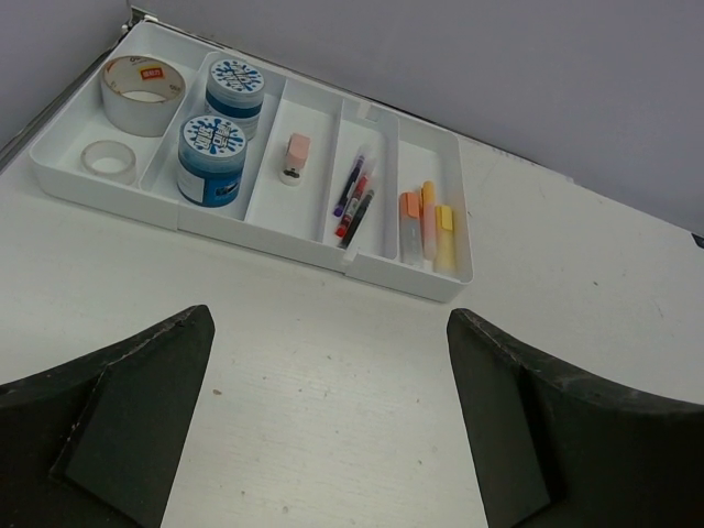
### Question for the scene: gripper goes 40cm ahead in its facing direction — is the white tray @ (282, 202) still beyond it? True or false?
false

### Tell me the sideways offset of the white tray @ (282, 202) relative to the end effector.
My estimate is 6.6cm left.

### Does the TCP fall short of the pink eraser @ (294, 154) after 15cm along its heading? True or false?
true

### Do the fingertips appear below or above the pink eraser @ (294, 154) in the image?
In the image, the fingertips are below the pink eraser @ (294, 154).

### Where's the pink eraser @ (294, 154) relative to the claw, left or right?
Left!

